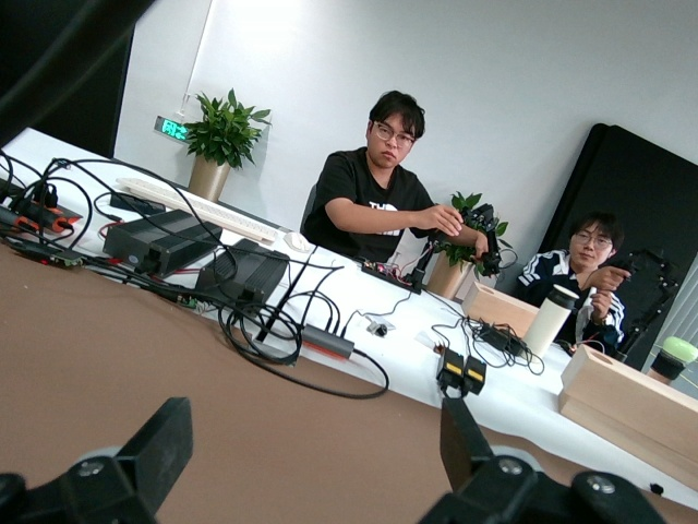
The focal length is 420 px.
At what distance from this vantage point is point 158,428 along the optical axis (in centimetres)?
12.6

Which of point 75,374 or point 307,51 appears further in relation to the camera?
point 307,51

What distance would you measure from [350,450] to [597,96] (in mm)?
4014

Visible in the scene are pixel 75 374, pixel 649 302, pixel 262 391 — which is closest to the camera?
pixel 75 374

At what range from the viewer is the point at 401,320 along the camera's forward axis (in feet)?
3.48

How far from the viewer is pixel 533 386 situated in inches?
39.43

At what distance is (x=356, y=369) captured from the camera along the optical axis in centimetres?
73.5

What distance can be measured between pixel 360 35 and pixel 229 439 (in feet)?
12.11

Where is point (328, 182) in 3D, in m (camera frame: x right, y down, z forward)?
(-0.079, -0.285, 1.436)

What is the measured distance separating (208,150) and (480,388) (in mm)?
3212

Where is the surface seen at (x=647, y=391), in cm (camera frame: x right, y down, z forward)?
(59.1, 24.9, 83.9)

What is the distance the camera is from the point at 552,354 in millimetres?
1293

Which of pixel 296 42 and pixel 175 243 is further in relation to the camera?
pixel 296 42

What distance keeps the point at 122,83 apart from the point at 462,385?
2.720 feet

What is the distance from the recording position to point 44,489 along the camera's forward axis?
106 mm

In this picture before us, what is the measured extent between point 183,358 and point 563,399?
2.648ft

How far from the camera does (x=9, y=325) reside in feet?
1.65

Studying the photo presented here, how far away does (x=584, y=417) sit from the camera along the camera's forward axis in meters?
0.89

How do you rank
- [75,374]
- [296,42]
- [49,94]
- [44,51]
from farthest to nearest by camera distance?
1. [296,42]
2. [44,51]
3. [75,374]
4. [49,94]

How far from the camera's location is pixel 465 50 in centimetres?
349.4

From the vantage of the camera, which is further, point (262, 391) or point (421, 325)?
point (421, 325)

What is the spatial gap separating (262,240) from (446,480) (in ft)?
2.66

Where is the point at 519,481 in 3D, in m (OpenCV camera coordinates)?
(0.040, 0.051, 0.100)
